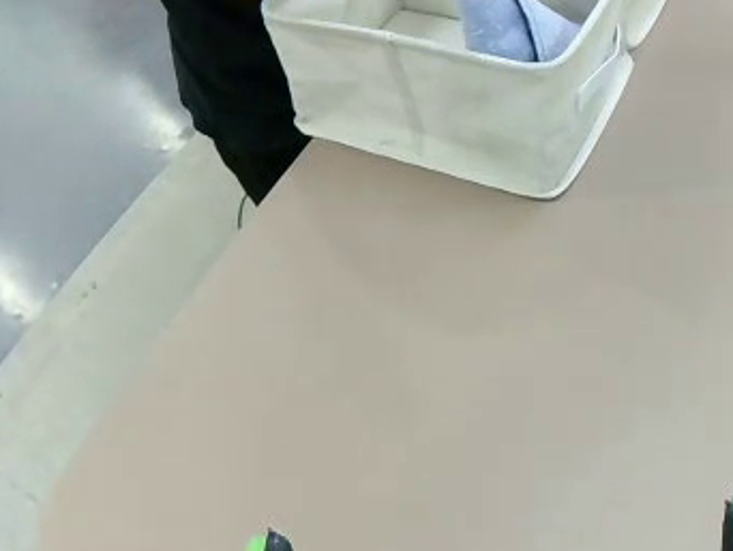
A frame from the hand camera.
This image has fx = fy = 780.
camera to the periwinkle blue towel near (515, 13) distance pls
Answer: I'd say 55.5 centimetres.
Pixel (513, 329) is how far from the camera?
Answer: About 57.6 centimetres.
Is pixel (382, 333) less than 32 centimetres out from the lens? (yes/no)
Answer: no
